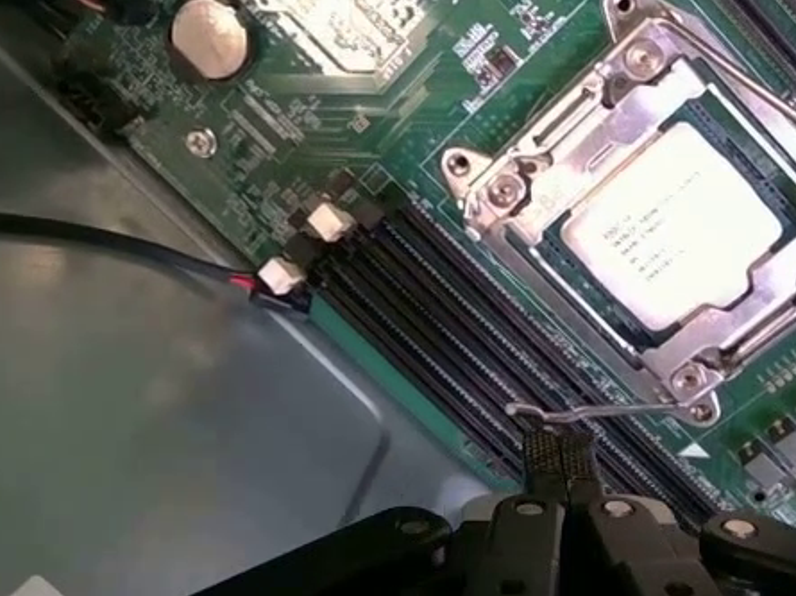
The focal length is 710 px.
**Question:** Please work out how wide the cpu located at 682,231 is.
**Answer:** About 0.041 meters, judging by the image.

